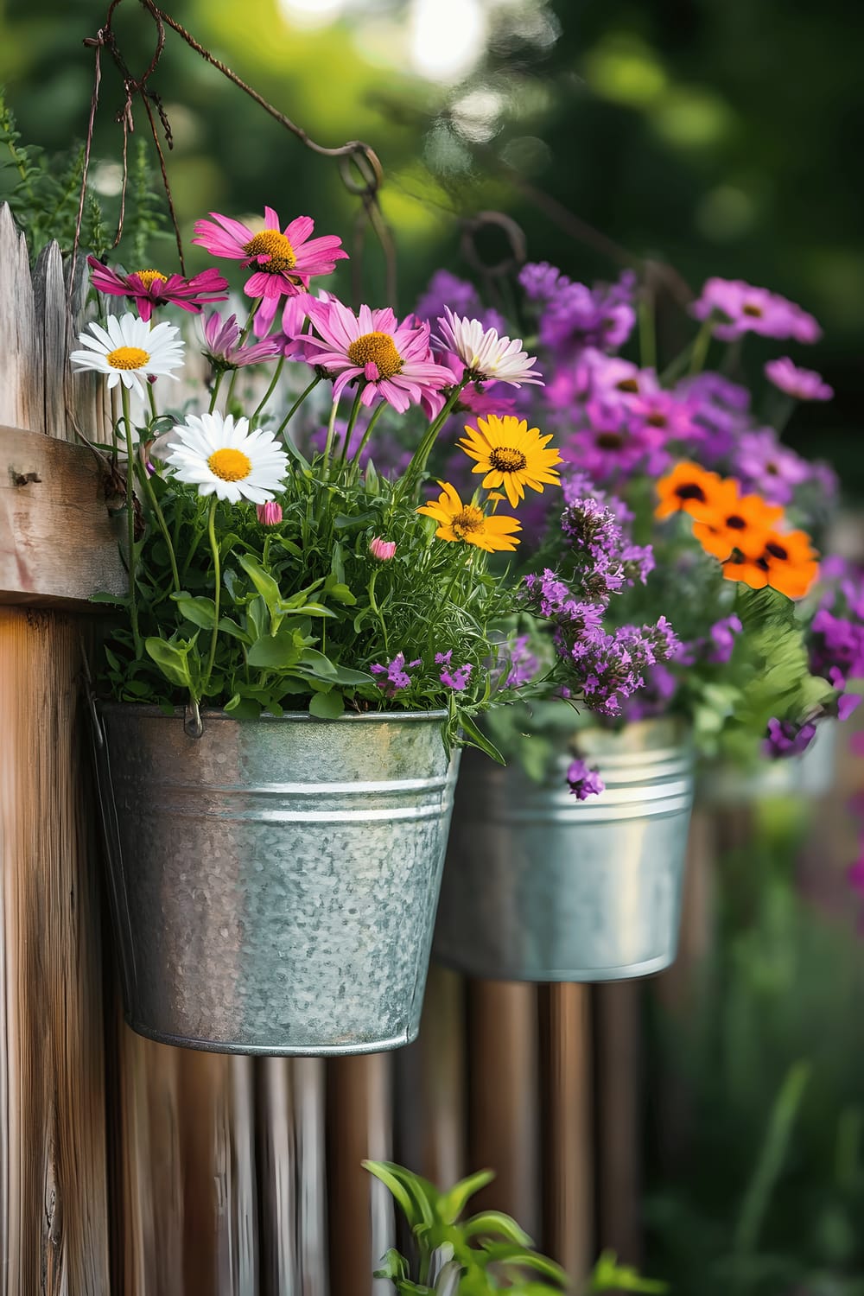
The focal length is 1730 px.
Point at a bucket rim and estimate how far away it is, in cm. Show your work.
Location: (272, 720)
Endpoints: (96, 707), (446, 717)
Size in pixels = sqrt((446 - 96)^2 + (717 - 707)^2) = 350 px
True size: about 18.8 cm
Depth = focal length * true size / size in pixels = 1730 * 18.8 / 350 = 92.9 cm
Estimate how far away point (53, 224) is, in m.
1.102
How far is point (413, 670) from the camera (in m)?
0.948
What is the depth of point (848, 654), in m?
1.171
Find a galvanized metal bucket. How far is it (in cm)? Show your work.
Location: (274, 876)
Endpoints: (157, 708), (383, 1047)
Size in pixels = sqrt((383 - 157)^2 + (1047 - 708)^2) = 407 px
True size: about 22.2 cm
Depth = focal length * true size / size in pixels = 1730 * 22.2 / 407 = 94.4 cm
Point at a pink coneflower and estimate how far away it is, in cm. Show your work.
Location: (272, 256)
Endpoints: (196, 236), (333, 270)
Size in pixels = sqrt((333 - 196)^2 + (270 - 236)^2) = 141 px
True size: about 7.5 cm
Depth = focal length * true size / size in pixels = 1730 * 7.5 / 141 = 92.0 cm
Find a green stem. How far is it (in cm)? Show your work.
Location: (131, 512)
Endpoints: (123, 385), (136, 655)
Size in pixels = sqrt((136 - 123)^2 + (655 - 385)^2) = 270 px
True size: about 14.8 cm
Depth = focal length * true size / size in pixels = 1730 * 14.8 / 270 = 94.8 cm
